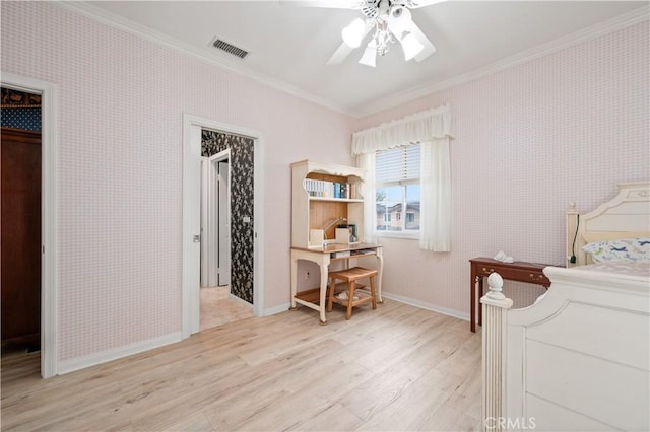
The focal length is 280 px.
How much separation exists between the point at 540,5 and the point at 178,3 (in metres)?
2.68

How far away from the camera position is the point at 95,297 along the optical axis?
6.98 feet

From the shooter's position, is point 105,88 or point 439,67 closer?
point 105,88

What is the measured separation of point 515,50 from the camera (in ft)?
8.54

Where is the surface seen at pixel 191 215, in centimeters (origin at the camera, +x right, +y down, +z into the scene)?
(-127, 0, 262)

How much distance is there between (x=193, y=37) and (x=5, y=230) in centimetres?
224

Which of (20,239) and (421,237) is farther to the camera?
(421,237)

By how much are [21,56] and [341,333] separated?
3.26 meters

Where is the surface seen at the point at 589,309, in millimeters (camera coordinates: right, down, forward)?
(910, 323, 951)

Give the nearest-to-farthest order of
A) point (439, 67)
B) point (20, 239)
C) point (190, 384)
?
point (190, 384)
point (20, 239)
point (439, 67)

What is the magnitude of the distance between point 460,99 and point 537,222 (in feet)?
5.04

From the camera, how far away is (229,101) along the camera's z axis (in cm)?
288

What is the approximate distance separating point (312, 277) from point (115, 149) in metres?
2.47

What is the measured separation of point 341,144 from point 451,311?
2.63m

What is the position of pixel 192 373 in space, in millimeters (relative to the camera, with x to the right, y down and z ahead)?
(-963, 1148, 2010)

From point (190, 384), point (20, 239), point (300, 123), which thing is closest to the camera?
point (190, 384)

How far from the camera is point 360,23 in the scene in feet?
5.95

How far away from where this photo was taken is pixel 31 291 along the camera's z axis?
7.88 feet

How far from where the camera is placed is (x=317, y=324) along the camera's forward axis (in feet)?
9.61

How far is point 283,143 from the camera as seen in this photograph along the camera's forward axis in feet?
11.0

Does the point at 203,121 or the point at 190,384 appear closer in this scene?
the point at 190,384

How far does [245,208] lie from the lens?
352 centimetres

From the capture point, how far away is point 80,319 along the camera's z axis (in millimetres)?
2066
